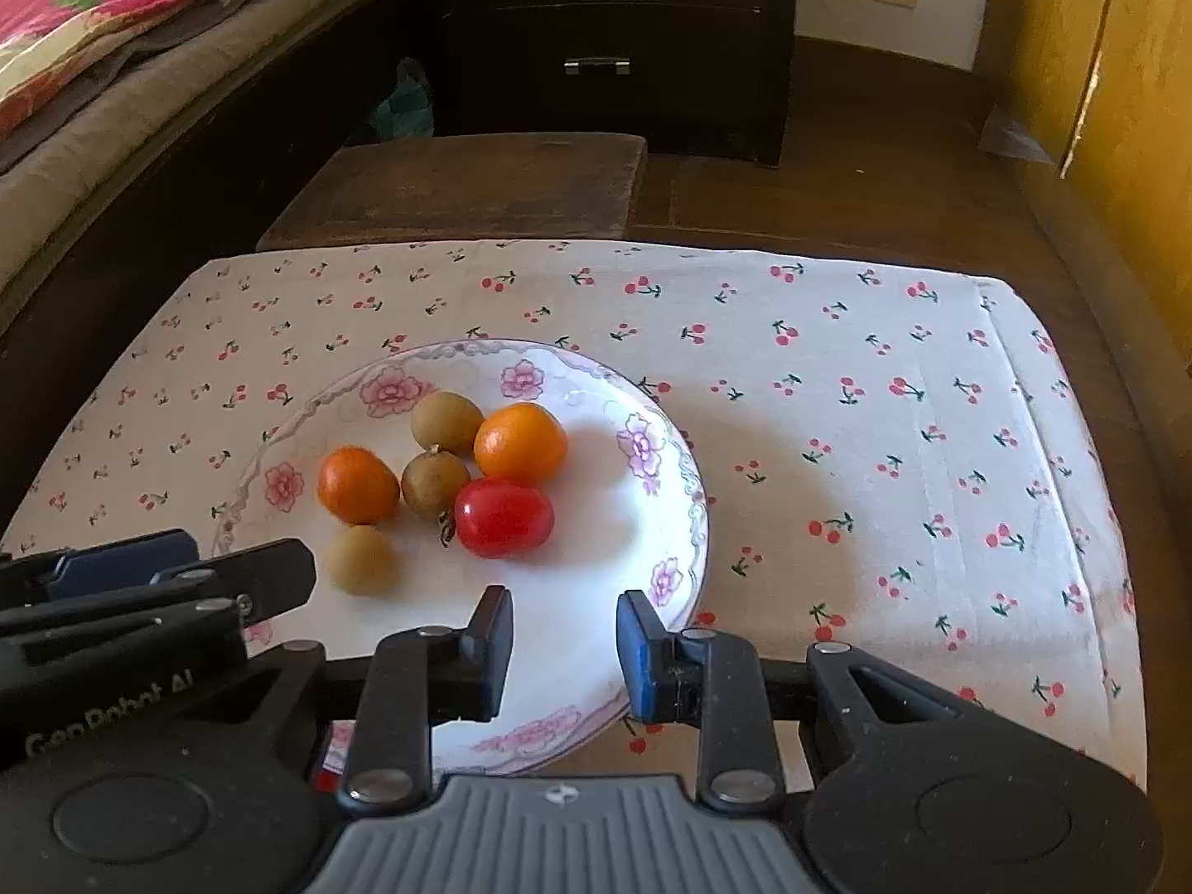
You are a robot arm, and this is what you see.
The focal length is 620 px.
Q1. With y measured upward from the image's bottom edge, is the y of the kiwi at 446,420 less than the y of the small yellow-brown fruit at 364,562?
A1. no

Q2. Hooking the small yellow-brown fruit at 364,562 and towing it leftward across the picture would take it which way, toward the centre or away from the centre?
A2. away from the centre

